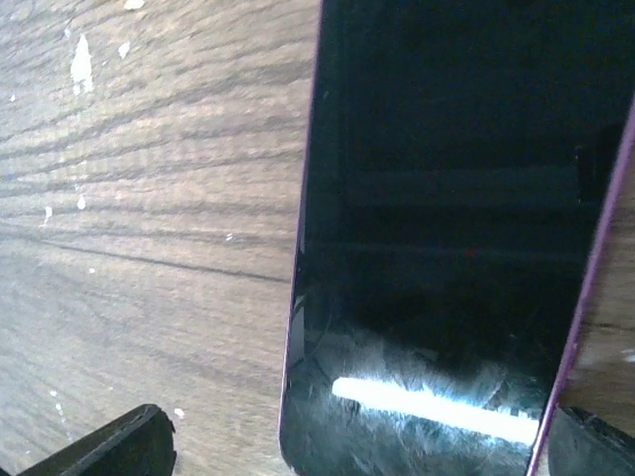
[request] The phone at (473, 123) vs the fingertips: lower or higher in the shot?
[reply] higher
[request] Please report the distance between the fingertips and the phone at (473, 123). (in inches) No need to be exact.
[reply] 3
